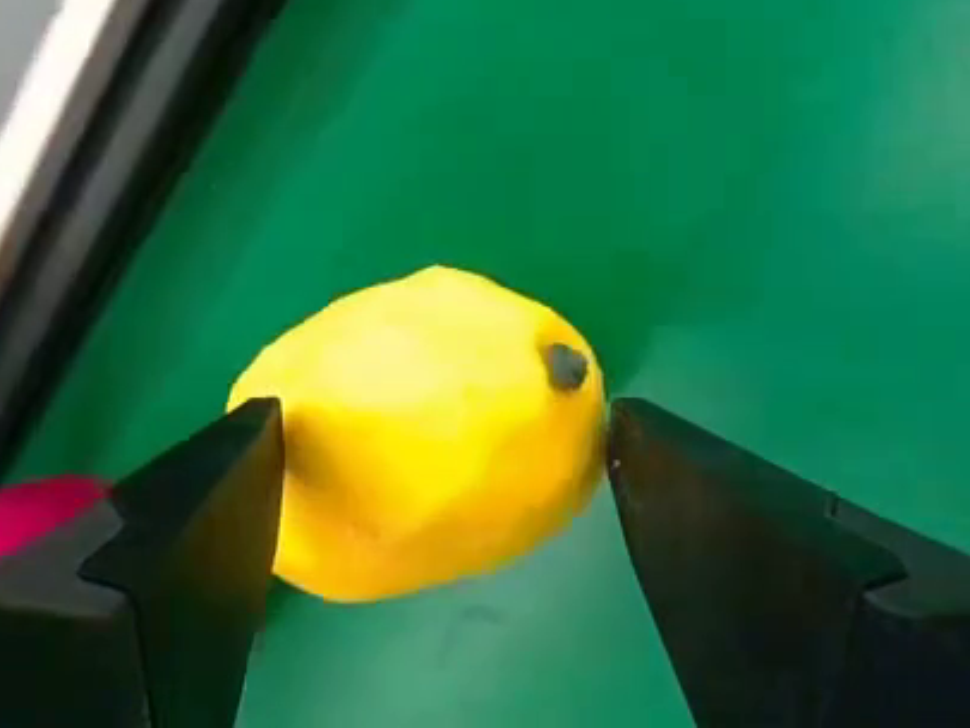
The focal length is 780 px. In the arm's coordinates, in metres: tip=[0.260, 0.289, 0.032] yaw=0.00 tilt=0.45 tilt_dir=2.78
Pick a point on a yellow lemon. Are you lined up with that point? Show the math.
Yellow lemon: pixel (429, 429)
Going straight down, the gripper lands at: (457, 439)
Gap right in the image ≈ -0.002 m
Gap up in the image ≈ 0.003 m
Image right, in the arm's axes = (cos(yaw), sin(yaw)) = (cos(0.00), sin(0.00)) = (1.000, 0.000)
Image up, in the arm's axes = (-sin(yaw), cos(yaw)) = (0.000, 1.000)
Move = gap right × image right + gap up × image up = -0.002 × (1.000, 0.000) + 0.003 × (0.000, 1.000) = (-0.002, 0.003) m
Target = tip + move = (0.260, 0.289) + (-0.002, 0.003) = (0.258, 0.292) m
Length of the move = √((-0.002)² + 0.003²) = 0.004 m
Lined up (within 0.02 m)? 0.004 < 0.02, so yes
